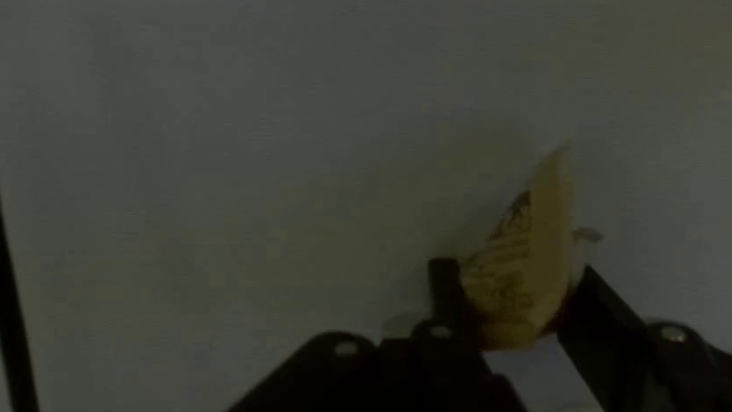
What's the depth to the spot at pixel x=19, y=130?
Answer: About 165 mm.
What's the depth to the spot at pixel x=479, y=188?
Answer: About 162 mm.
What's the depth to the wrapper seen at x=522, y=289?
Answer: About 139 mm.
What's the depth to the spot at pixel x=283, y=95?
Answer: About 156 mm.
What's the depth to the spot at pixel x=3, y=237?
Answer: About 177 mm.
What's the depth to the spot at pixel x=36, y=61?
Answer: About 158 mm.
